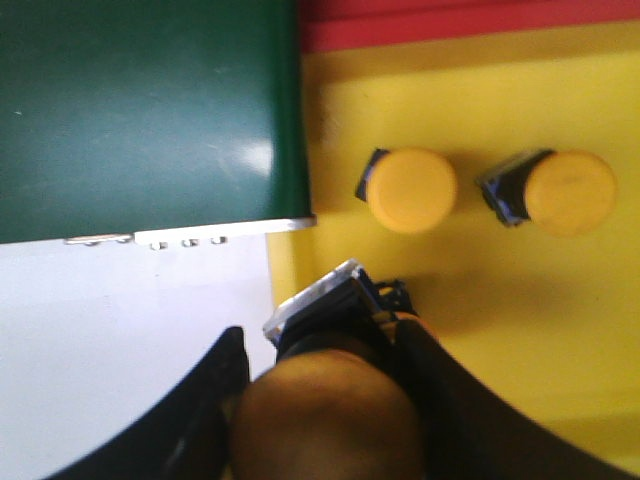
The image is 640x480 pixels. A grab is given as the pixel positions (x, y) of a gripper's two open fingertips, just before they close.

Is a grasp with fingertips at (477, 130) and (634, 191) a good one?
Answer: Yes

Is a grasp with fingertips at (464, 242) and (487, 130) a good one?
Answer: No

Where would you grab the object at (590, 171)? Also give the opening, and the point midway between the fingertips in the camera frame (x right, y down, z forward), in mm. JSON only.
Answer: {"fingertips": [[533, 251], [552, 130]], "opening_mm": 59, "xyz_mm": [110, -18, 240]}

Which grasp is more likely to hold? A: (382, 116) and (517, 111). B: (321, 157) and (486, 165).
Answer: B

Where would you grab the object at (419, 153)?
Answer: [[385, 246], [417, 126]]

